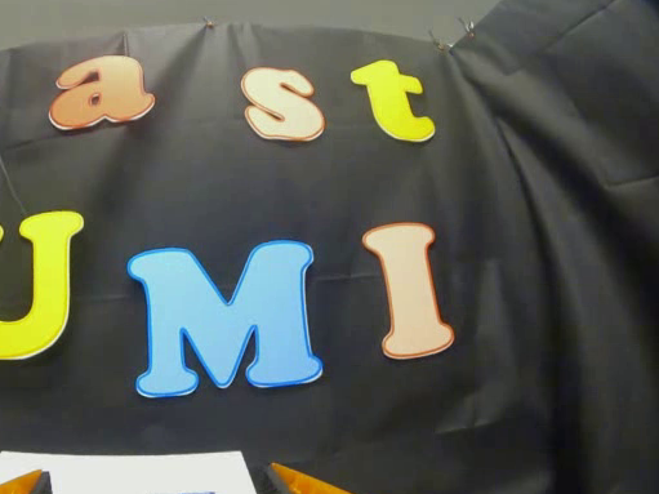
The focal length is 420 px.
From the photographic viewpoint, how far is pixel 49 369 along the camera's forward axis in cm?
57.0

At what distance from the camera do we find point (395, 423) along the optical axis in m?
0.784

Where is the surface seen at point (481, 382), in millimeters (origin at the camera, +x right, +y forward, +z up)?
(374, 852, -309)

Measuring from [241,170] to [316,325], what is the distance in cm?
37.7

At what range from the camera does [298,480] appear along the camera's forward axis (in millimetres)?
126

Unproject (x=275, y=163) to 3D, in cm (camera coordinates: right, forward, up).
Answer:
(-10.3, 85.1, 19.8)

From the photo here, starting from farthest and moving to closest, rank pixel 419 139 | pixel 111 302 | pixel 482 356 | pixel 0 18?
pixel 0 18, pixel 419 139, pixel 482 356, pixel 111 302

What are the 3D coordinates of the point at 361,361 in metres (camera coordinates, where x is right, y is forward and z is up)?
(0.076, 0.806, -0.251)

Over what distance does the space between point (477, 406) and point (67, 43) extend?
4.472ft

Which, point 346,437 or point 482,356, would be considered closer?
point 346,437

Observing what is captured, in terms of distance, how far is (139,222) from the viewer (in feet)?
2.338

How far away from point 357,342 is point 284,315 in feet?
0.543

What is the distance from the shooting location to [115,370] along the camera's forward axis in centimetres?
62.9

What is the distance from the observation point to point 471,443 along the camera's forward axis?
81.0 centimetres

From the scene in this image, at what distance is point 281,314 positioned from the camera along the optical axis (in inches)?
30.63

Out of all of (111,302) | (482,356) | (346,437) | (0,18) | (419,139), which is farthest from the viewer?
(0,18)

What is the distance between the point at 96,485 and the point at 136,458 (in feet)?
0.414

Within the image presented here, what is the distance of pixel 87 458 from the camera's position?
1.568 ft

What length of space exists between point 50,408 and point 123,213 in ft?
1.460

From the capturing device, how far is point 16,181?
2.080ft

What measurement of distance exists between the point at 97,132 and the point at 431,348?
0.860m

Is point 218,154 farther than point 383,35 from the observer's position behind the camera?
No
